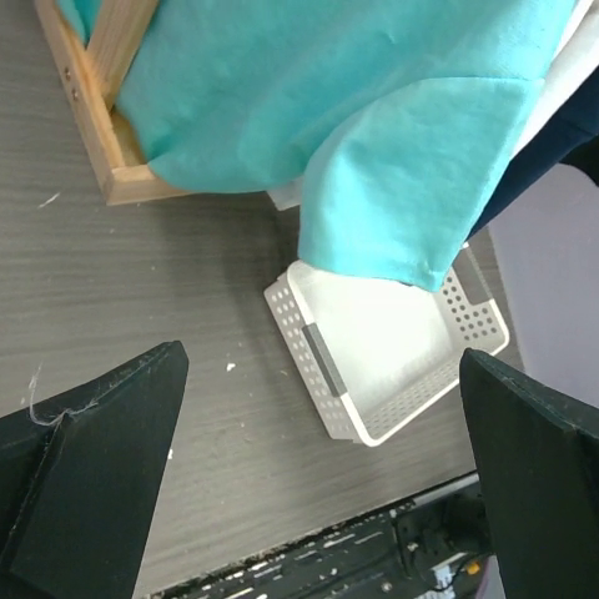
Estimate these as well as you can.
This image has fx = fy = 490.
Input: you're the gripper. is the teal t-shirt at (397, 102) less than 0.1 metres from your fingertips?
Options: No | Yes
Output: No
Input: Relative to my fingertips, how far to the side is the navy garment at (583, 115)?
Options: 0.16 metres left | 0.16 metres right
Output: 0.16 metres right
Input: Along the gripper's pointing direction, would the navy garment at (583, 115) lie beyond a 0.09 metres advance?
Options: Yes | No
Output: Yes
